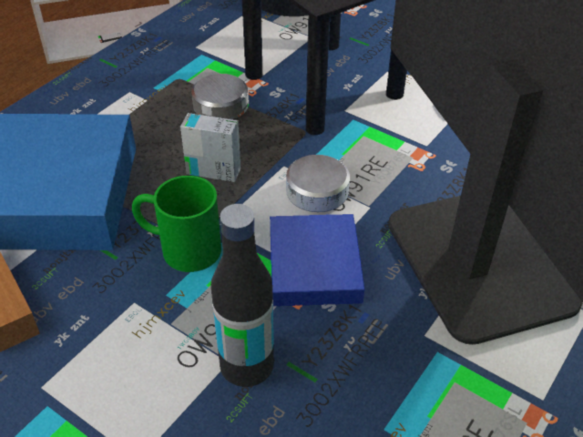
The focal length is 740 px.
Q1. How wide should I open the fingers to get around the can at (317, 183) in centimeters? Tell me briefly.
A1. Roughly 8.3 cm.

